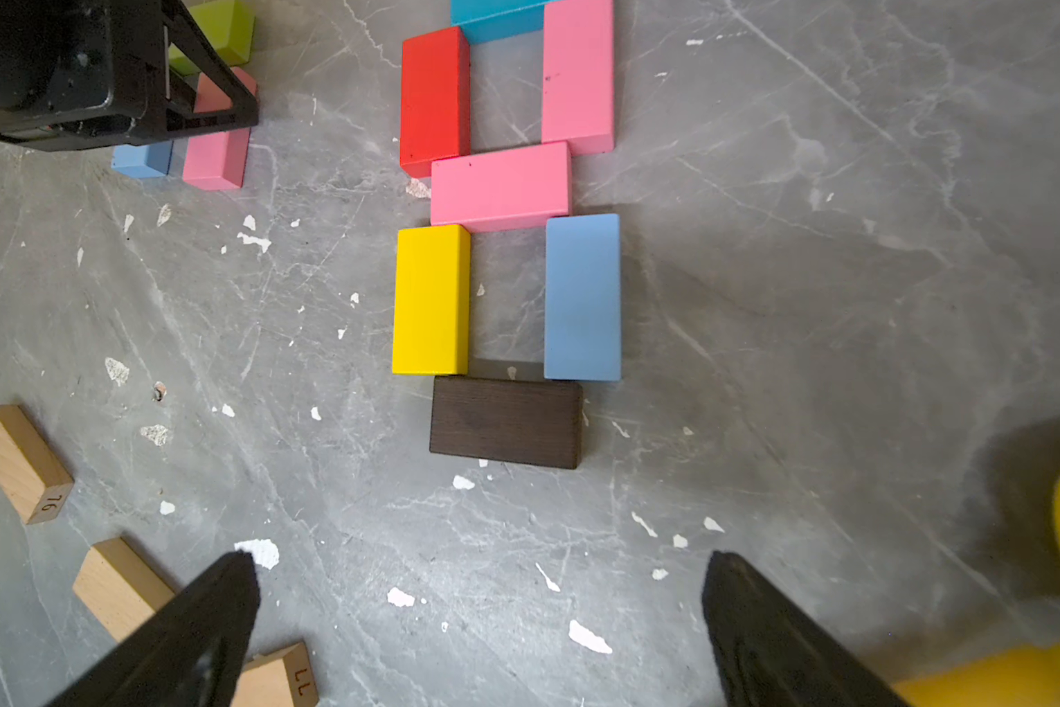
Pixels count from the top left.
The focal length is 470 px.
what's the real distance the plain tan wood block at column 33, row 478 to the light blue block at column 582, row 302
I need it in mm. A rough figure will do.

310 mm

what's the real distance the pink block at column 577, row 19 to the dark brown wooden block at column 499, row 420
I need it in mm. A rough figure will do.

158 mm

Guess how far the pink block at column 577, row 19 is from the lens. I need it in mm. A rough figure will do.

196 mm

In the real world, how wide is the light blue block at column 582, row 302? I need it in mm. A rough figure will do.

28 mm

The light blue block at column 582, row 302 — how long is it? I need it in mm. A rough figure will do.

59 mm

Order the plain tan wood block at column 33, row 478 and the light blue block at column 582, row 302 by distance to the camera: which is closest?

the light blue block

What's the depth to the dark brown wooden block at column 499, row 420? I need it in mm. A rough figure will do.

183 mm

